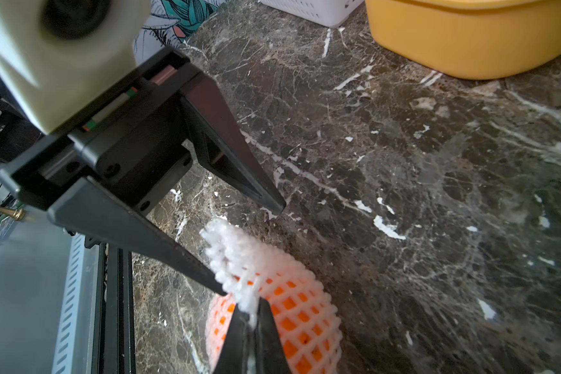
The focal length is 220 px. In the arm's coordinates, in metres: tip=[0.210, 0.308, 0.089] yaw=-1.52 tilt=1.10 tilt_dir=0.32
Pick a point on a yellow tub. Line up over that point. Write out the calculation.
Yellow tub: at (472, 35)
Spot straight below the gripper: (300, 320)
Offset right in the image ≈ 0.140 m
Offset up in the image ≈ 0.138 m
Image right, in the arm's axes = (cos(yaw), sin(yaw)) = (cos(-1.52), sin(-1.52)) = (0.051, -0.999)
Image up, in the arm's axes = (-sin(yaw), cos(yaw)) = (0.999, 0.051)
Move = offset right × image right + offset up × image up = 0.140 × (0.051, -0.999) + 0.138 × (0.999, 0.051) = (0.145, -0.133) m
Goal = tip + move = (0.210, 0.308) + (0.145, -0.133) = (0.355, 0.175) m
Distance to move = √(0.145² + (-0.133)²) = 0.197 m
Lined up before moving (within 0.02 m)? 0.197 ≥ 0.02, so no
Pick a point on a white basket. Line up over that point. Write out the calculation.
White basket: at (323, 5)
Spot straight below the gripper: (300, 320)
Offset right in the image ≈ 0.073 m
Offset up in the image ≈ 0.273 m
Image right, in the arm's axes = (cos(yaw), sin(yaw)) = (cos(-1.52), sin(-1.52)) = (0.051, -0.999)
Image up, in the arm's axes = (-sin(yaw), cos(yaw)) = (0.999, 0.051)
Move = offset right × image right + offset up × image up = 0.073 × (0.051, -0.999) + 0.273 × (0.999, 0.051) = (0.276, -0.059) m
Goal = tip + move = (0.210, 0.308) + (0.276, -0.059) = (0.486, 0.249) m
Distance to move = √(0.276² + (-0.059)²) = 0.282 m
Lined up before moving (within 0.02 m)? 0.282 ≥ 0.02, so no
